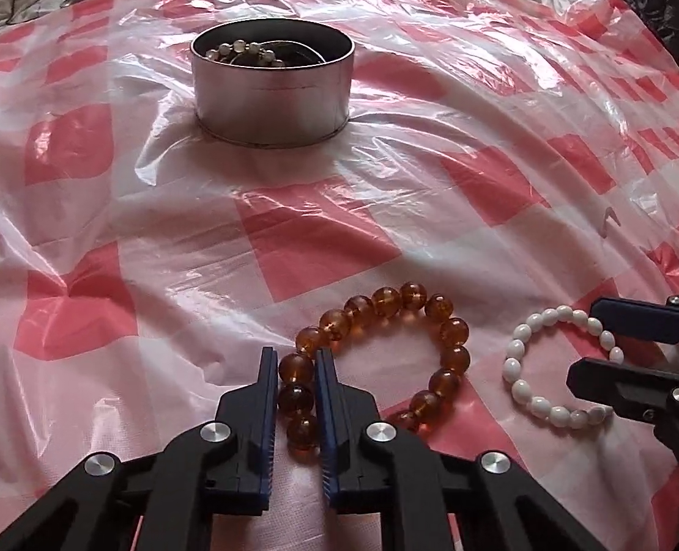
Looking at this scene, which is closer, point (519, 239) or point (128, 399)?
point (128, 399)

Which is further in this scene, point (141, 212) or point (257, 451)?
point (141, 212)

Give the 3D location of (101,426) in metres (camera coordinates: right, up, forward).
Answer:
(-0.075, -0.050, 0.097)

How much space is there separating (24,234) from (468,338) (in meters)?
0.212

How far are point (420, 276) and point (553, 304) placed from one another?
0.068m

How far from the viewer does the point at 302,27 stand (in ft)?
0.700

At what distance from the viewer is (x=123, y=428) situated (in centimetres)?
9.9

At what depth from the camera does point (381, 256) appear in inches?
6.23

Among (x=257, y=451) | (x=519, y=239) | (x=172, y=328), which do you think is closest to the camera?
(x=257, y=451)

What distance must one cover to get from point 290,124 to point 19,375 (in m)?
0.174

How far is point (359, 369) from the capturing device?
12.9cm

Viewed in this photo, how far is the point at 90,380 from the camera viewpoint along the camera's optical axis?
10.8 cm

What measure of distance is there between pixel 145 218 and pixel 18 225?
0.248ft

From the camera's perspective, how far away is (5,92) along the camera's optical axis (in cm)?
18.2

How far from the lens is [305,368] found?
0.399 feet

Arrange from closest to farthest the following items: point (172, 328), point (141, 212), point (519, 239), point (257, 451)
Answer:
1. point (257, 451)
2. point (172, 328)
3. point (141, 212)
4. point (519, 239)

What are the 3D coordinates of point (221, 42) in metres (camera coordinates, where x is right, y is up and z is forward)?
(-0.071, 0.150, 0.200)

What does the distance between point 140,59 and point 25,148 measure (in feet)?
0.376

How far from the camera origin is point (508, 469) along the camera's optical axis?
0.067 m

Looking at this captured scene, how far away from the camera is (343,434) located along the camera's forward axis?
0.270ft

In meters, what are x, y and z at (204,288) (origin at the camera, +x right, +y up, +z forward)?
(-0.053, -0.005, 0.141)

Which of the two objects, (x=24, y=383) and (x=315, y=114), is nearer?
(x=24, y=383)

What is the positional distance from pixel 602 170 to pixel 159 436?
1.059 feet
